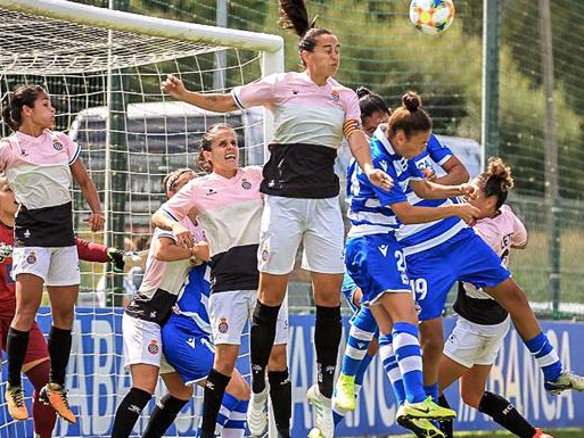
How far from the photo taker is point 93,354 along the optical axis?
80.2 feet

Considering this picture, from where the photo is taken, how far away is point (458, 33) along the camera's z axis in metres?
35.2

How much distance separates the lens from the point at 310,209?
18547 millimetres

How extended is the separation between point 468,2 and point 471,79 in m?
2.58

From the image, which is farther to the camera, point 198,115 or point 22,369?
point 198,115

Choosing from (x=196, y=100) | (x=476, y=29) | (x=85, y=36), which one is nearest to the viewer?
(x=196, y=100)

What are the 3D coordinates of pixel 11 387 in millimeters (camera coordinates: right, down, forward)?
(-1837, 1105, 20222)

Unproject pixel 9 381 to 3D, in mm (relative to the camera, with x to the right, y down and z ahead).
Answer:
(-1856, 1070, 20269)

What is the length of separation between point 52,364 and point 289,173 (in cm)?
285

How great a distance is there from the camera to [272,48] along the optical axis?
21797 mm

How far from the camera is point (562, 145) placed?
40.1 metres

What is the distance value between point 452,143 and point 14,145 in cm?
1728

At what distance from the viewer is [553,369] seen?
2093 centimetres

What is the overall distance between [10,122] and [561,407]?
42.9ft

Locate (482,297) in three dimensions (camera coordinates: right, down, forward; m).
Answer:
(1.37, 0.56, 22.17)

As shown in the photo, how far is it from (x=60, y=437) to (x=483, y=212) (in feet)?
14.1

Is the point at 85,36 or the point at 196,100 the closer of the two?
the point at 196,100

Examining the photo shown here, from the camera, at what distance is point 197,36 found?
69.6 ft

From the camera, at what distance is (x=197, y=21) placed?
1077 inches

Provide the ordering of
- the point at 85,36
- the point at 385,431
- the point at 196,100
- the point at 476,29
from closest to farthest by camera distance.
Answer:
the point at 196,100 → the point at 85,36 → the point at 385,431 → the point at 476,29

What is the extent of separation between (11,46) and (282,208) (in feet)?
15.5

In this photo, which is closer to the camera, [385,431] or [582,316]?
[385,431]

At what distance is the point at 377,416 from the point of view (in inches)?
1126
